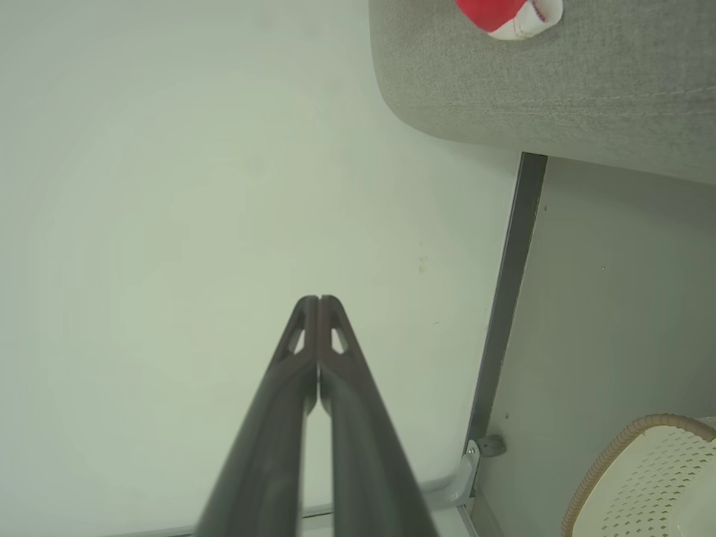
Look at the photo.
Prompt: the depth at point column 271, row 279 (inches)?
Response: 25.0

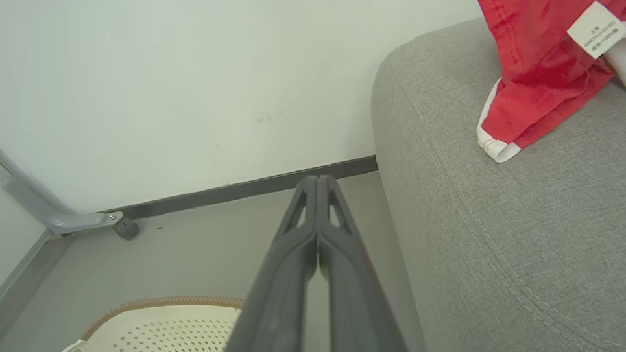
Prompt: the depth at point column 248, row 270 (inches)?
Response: 26.7

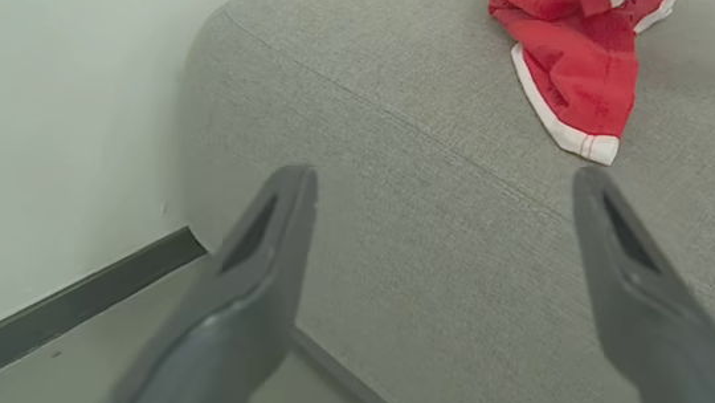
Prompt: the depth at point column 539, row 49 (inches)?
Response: 16.4

